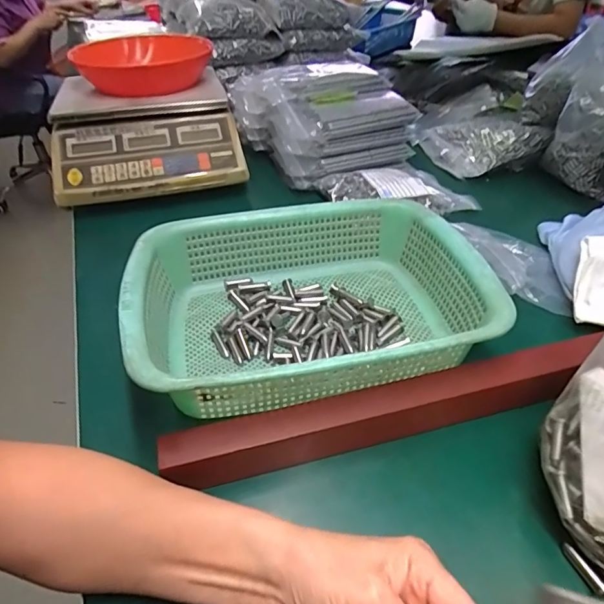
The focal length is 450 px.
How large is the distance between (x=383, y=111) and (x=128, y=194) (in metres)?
0.370

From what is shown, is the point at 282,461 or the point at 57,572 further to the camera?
the point at 282,461

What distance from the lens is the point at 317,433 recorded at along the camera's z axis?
309 millimetres

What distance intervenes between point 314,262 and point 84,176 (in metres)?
0.330

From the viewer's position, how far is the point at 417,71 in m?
0.853

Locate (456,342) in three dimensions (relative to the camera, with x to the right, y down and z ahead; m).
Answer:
(0.109, 0.028, 0.315)

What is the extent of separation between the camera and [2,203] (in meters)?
2.055

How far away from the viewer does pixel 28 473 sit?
0.882 feet

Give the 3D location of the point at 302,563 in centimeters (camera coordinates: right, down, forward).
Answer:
(0.0, 12.5, 21.4)

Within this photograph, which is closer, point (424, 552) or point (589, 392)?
point (424, 552)

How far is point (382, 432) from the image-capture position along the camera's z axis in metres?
0.334

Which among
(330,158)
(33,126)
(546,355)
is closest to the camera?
(546,355)

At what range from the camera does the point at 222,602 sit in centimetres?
23.6

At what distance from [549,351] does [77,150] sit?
0.601 metres

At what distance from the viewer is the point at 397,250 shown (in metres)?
0.487

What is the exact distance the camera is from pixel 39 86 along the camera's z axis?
5.337 ft

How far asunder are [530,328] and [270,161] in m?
0.465

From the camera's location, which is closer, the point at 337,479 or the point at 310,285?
the point at 337,479

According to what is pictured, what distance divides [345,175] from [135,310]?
15.15 inches

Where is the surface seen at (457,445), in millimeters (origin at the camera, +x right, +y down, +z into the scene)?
(117, 108, 337)

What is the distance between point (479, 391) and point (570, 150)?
1.479 ft

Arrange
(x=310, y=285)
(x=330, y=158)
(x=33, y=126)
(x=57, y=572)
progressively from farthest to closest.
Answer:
(x=33, y=126), (x=330, y=158), (x=310, y=285), (x=57, y=572)

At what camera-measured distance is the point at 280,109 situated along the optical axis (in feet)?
2.161
